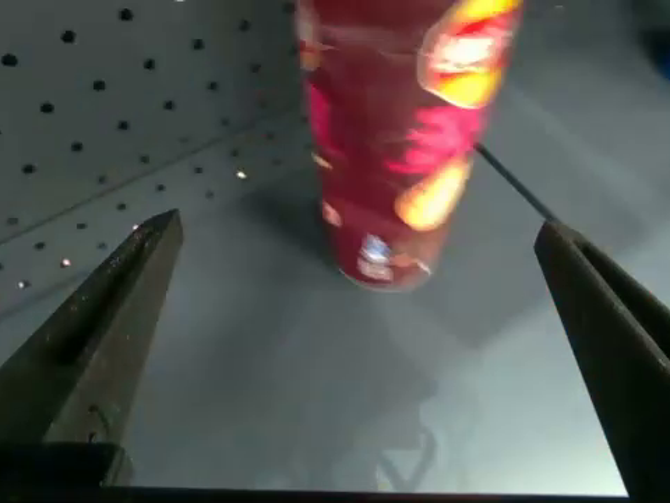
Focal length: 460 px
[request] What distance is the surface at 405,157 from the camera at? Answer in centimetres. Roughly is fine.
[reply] ~16 centimetres
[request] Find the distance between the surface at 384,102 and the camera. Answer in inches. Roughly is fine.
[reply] ~6 inches
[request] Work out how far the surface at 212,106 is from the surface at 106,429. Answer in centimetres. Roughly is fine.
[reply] ~18 centimetres
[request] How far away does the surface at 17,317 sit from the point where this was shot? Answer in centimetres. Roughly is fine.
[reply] ~26 centimetres
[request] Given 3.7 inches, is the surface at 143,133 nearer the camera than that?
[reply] nope
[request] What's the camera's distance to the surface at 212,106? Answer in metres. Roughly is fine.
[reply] ~0.23 metres
